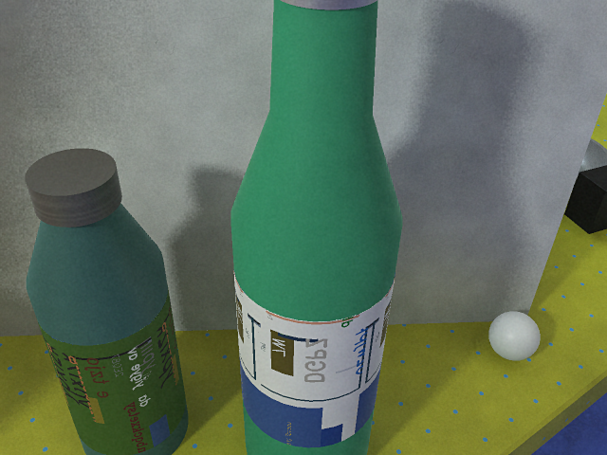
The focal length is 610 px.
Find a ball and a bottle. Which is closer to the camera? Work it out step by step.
Ball: pixel (514, 336), depth ≈ 32.5 cm
Bottle: pixel (104, 308), depth ≈ 22.0 cm
Comparison: 22.0 < 32.5
Closer: bottle
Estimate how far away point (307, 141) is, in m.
0.18
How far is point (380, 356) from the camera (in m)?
0.24
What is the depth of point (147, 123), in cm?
27.0
